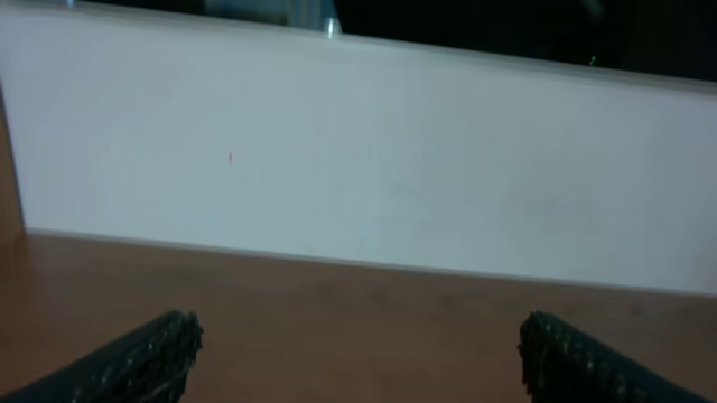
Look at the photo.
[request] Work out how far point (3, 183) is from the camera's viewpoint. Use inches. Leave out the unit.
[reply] 22.7
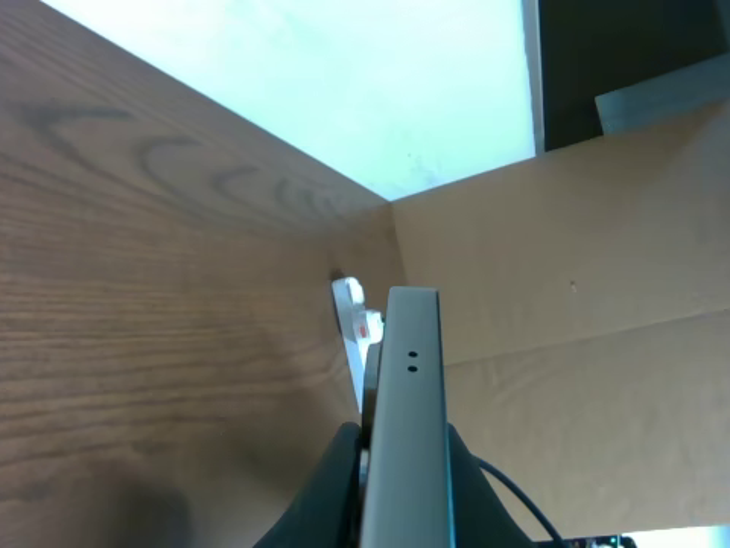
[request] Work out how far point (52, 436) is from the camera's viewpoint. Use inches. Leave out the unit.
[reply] 12.5
